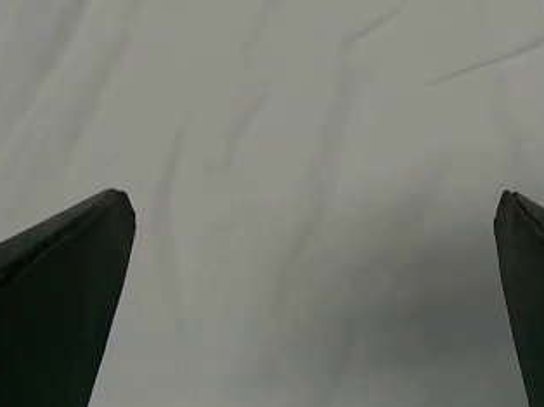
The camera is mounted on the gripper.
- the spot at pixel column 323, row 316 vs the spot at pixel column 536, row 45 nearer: the spot at pixel column 536, row 45
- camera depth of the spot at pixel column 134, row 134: 28 cm
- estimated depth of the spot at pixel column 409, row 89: 24 cm
